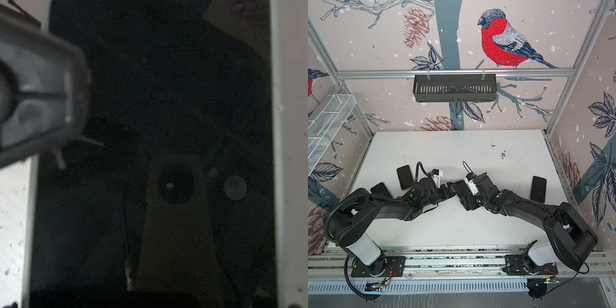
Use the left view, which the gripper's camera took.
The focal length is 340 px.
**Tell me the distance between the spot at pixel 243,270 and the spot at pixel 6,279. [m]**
0.138 meters

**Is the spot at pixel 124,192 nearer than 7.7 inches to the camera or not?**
yes

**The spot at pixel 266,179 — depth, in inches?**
3.7 inches

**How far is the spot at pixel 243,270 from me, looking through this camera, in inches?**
3.6 inches

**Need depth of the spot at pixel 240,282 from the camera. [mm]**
91 millimeters

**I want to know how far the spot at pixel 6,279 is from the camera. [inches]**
7.1 inches

